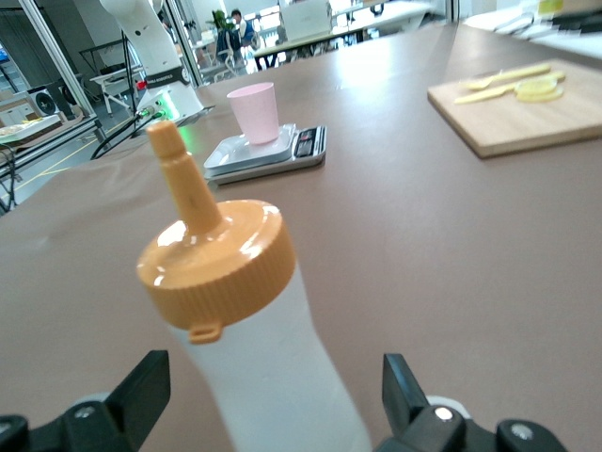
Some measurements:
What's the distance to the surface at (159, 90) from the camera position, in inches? 42.8 inches
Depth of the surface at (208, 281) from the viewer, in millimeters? 105 millimeters
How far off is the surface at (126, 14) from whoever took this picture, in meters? 0.957 meters
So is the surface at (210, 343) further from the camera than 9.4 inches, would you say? no
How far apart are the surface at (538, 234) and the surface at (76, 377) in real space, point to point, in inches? 16.5 inches
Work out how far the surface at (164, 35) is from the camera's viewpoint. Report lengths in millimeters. 1024 millimeters
